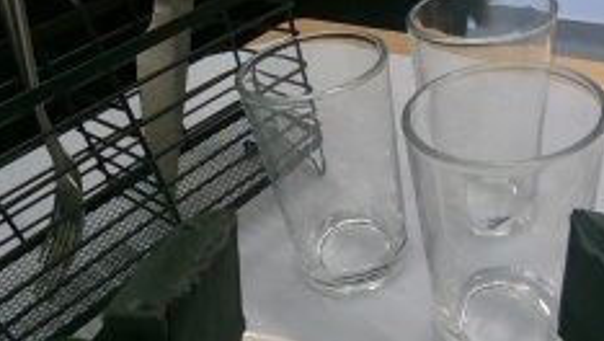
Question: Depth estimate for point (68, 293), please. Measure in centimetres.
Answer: 29.6

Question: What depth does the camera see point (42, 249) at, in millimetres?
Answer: 326

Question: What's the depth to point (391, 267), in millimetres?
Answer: 267

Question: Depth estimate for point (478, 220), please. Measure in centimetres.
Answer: 16.6

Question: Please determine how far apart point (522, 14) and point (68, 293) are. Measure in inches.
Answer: 10.3

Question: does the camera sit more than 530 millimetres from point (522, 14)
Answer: Nope

